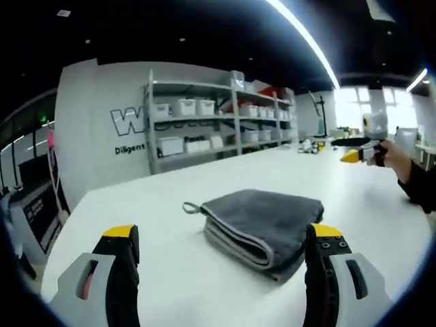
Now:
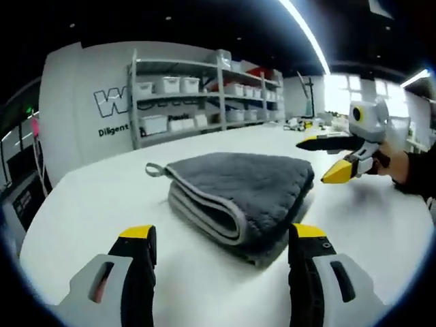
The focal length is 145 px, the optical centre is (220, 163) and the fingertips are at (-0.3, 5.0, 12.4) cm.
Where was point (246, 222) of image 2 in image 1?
[273, 253]
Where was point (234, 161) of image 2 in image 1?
[259, 199]
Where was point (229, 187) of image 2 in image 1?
[257, 226]
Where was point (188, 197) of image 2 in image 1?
[224, 233]
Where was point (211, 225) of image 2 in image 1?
[246, 255]
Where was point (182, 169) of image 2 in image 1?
[216, 207]
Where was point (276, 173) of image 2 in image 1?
[293, 213]
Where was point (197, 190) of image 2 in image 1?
[233, 228]
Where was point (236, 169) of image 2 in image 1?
[261, 208]
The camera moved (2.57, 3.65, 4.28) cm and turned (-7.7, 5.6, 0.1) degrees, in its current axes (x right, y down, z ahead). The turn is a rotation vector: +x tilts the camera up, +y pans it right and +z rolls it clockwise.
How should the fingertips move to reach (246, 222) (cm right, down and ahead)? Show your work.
Same point in image 1: (273, 253)
Lens distortion: too large to triangulate
Estimated depth ≈ 10.1 cm
Right of the camera ≈ 1.9 cm
Down from the camera ≈ 4.4 cm
Offset = (right, down, depth) - fingertips = (1.9, 4.4, 10.1) - (-0.3, 5.0, 12.4) = (2.2, -0.6, -2.3) cm
Would the fingertips close on that exact spot? maybe
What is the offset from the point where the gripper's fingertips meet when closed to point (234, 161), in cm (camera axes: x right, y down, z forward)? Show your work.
Same point in image 1: (259, 199)
Lens distortion: too large to triangulate
Estimated depth ≈ 21.9 cm
Right of the camera = (x - centre x) × depth / focal length = (234 - 220) × 21.9 / 145 = 2.1 cm
Down from the camera = (y - centre y) × depth / focal length = (161 - 163) × 21.9 / 145 = -0.3 cm
Offset = (right, down, depth) - fingertips = (2.1, -0.3, 21.9) - (-0.3, 5.0, 12.4) = (2.4, -5.3, 9.5) cm
Would the fingertips close on that exact spot? no
